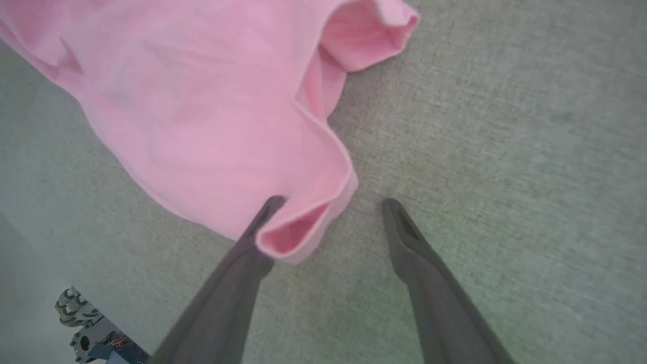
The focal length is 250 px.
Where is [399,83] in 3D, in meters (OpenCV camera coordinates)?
(0.029, -0.037, 0.095)

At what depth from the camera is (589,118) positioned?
0.078m

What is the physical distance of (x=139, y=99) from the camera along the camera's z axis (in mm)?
114

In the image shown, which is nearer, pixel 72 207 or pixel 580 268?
pixel 580 268

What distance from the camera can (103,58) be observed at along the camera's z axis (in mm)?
118

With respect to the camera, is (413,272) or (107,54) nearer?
(413,272)

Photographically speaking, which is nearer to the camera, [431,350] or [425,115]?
[431,350]

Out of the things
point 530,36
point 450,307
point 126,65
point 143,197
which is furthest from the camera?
point 143,197

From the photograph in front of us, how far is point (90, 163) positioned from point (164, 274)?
0.280ft

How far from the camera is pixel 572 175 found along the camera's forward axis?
0.077m

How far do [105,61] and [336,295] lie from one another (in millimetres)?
153

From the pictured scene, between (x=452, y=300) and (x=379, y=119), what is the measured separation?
6.4 cm

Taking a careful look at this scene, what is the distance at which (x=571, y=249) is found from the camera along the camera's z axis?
7.6cm

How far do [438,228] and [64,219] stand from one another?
0.222 meters

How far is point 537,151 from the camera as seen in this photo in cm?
8.1

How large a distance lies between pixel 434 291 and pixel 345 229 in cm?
3.9

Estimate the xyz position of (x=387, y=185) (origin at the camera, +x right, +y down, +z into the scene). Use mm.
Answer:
(24, 2, 93)

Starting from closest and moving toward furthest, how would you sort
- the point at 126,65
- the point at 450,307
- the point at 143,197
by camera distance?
1. the point at 450,307
2. the point at 126,65
3. the point at 143,197

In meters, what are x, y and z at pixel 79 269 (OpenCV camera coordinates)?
(-0.156, 0.057, 0.154)

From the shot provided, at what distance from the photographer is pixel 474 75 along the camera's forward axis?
0.290ft

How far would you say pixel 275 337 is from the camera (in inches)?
4.25

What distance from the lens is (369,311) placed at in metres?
0.095

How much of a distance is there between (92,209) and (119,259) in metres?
0.037
